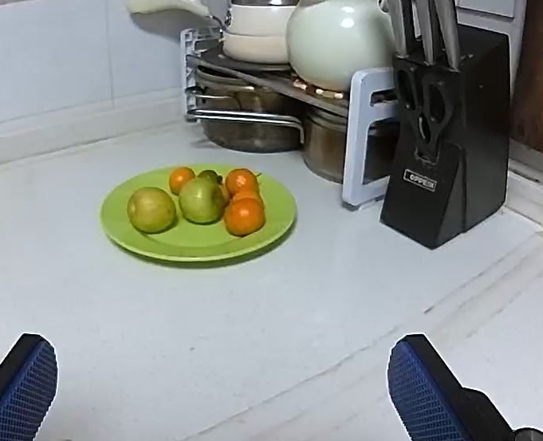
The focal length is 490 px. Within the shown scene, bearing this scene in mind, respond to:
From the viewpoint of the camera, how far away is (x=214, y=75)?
691mm

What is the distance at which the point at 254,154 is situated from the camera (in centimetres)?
73.1

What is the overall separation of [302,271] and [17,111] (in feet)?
1.685

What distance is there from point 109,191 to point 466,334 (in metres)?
0.454

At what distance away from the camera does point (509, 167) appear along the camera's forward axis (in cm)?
60.8

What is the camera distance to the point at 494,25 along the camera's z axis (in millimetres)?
551

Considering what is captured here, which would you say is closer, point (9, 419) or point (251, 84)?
point (9, 419)

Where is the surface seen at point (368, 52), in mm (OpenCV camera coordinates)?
(111, -186, 520)

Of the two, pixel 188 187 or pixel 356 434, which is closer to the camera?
pixel 356 434

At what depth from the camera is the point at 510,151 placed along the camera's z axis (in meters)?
0.596

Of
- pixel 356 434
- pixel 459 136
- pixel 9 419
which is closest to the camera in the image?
pixel 9 419

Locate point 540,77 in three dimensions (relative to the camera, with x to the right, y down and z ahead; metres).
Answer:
(0.321, -0.162, 0.500)

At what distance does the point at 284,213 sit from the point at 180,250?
0.127m

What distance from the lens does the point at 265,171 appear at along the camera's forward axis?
680 mm

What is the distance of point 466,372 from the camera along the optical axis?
14.22 inches

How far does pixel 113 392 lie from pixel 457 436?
0.303 metres

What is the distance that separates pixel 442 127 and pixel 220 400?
0.318m

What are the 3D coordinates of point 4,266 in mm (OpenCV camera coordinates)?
(-275, 51, 455)

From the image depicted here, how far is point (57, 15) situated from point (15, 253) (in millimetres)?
391

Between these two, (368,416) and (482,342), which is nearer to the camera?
(368,416)

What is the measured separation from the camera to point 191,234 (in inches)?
20.48

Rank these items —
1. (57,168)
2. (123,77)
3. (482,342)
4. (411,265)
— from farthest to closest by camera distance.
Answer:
(123,77) → (57,168) → (411,265) → (482,342)

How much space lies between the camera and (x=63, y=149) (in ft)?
2.401
